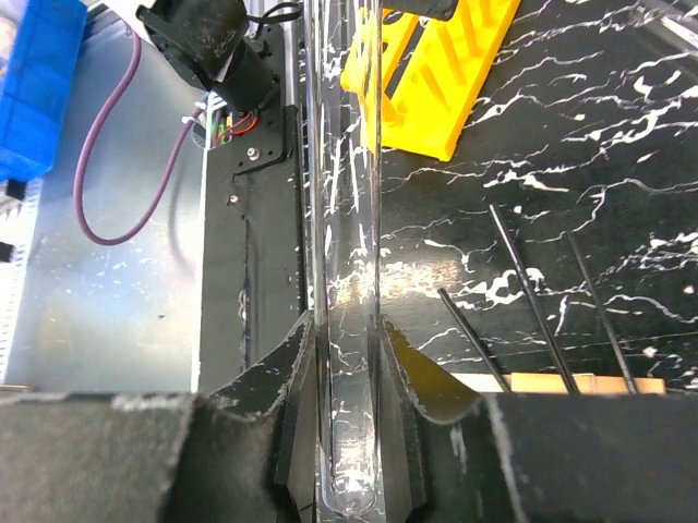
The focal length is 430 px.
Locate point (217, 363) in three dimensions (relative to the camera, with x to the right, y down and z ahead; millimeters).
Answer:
(-134, 96, 421)

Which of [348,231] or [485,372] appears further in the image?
[485,372]

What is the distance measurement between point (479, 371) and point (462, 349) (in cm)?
2.0

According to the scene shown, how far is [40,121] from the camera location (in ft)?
2.16

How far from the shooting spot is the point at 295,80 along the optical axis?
0.49 m

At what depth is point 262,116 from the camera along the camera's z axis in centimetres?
48.3

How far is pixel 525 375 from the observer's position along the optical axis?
297 millimetres

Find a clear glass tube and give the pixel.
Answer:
(349, 217)

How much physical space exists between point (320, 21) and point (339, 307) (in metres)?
0.07

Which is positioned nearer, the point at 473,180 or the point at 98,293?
the point at 473,180

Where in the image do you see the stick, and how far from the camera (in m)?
(562, 365), 0.293 m

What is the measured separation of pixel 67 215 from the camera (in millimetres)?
613

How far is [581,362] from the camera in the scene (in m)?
0.29

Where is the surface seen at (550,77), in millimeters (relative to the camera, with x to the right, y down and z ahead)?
(169, -162, 363)

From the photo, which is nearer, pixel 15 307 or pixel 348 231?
pixel 348 231

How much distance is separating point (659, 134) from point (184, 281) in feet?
1.50

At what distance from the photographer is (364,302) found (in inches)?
4.52

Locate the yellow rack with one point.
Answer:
[436, 77]

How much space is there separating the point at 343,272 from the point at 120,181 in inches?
22.62

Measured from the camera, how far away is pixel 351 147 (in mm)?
105
